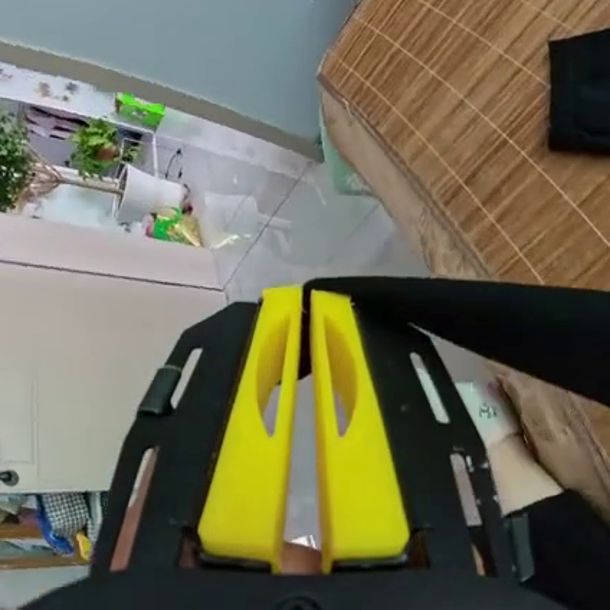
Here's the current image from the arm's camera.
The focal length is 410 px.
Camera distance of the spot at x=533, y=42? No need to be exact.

Estimated at 0.4 metres.

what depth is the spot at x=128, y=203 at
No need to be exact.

The camera is 2.7 metres from the spot at x=128, y=203.

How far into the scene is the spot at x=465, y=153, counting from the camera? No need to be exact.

0.5 metres or so.

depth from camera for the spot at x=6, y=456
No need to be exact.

Approximately 1.3 metres.

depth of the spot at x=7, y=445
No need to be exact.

Somewhere near 1.3 metres.

